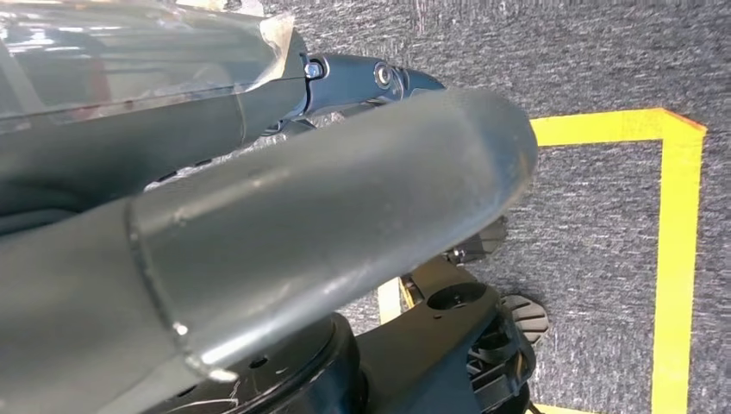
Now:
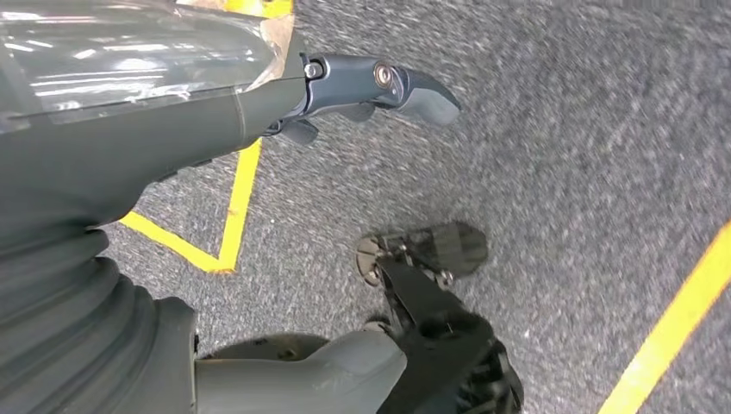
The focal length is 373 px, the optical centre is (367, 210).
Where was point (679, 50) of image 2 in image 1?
out of view
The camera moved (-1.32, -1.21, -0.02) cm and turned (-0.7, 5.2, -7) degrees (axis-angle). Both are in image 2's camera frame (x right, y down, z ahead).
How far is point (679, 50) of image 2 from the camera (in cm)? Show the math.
Match in image 1: out of view, so can't triangulate
Estimated depth ≈ 17.6 cm
